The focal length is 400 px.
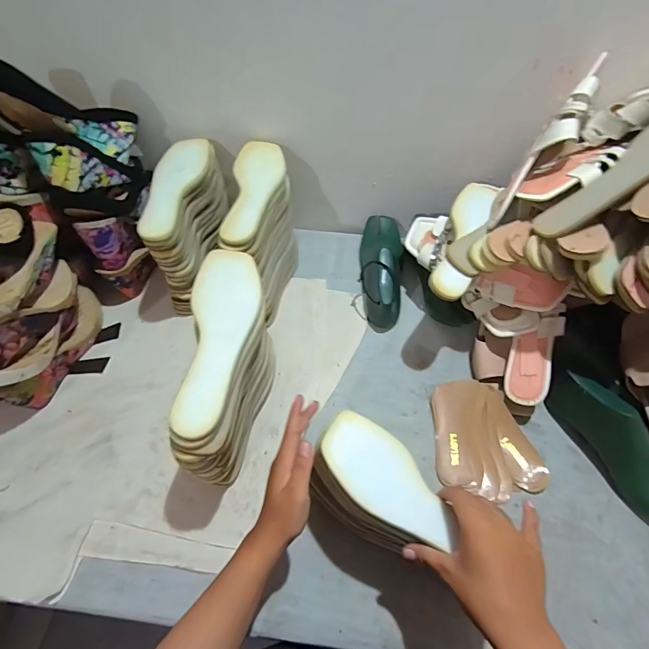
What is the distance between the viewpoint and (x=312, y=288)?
2.434 ft

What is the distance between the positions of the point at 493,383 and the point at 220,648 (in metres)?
0.489

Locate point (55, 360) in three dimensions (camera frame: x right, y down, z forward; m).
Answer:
(-0.420, 0.057, 0.623)

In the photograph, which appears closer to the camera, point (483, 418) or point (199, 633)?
point (199, 633)

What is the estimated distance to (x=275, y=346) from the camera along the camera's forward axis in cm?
66.7

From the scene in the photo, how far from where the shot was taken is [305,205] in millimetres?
794

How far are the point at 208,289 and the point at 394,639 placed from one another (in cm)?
46.0

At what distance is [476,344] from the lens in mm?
652

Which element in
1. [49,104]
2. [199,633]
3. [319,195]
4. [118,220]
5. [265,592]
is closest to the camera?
[199,633]

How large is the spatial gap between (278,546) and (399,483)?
0.449ft

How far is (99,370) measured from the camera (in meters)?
0.668

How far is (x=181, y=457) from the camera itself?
0.411m

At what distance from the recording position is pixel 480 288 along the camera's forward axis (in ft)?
1.992

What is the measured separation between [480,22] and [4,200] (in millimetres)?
717

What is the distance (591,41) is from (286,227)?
0.500 metres

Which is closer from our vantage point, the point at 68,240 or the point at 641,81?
the point at 641,81

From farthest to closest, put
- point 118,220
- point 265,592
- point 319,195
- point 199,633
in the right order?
1. point 319,195
2. point 118,220
3. point 265,592
4. point 199,633

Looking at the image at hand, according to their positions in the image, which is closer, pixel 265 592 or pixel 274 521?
pixel 274 521

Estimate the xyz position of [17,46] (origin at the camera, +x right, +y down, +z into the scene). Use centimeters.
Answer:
(-54.5, -49.3, 70.9)

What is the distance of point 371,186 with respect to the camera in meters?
0.736

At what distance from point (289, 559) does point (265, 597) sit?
0.161ft

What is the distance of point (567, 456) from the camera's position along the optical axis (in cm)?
57.7

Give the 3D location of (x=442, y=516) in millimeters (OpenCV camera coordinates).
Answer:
(118, 194, 402)
